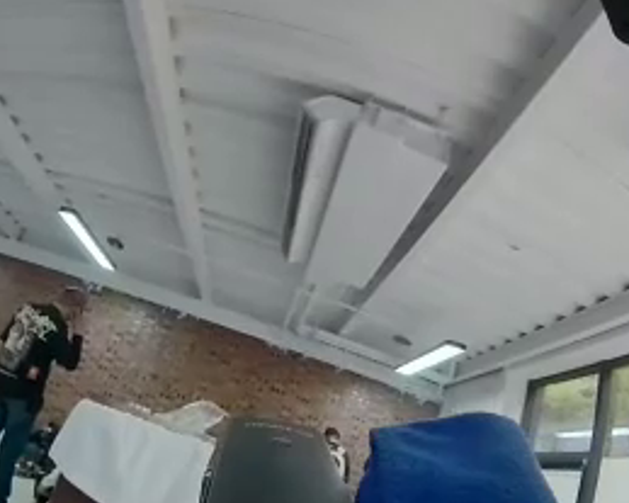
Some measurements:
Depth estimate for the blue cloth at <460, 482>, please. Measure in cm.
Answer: 10.8
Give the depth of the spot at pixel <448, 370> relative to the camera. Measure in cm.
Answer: 434.1
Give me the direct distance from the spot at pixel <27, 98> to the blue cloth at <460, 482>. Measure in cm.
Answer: 343.2
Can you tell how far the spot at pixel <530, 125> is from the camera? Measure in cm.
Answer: 166.3
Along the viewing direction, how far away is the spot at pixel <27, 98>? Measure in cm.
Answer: 241.4
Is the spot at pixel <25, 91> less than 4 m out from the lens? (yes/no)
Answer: Yes.
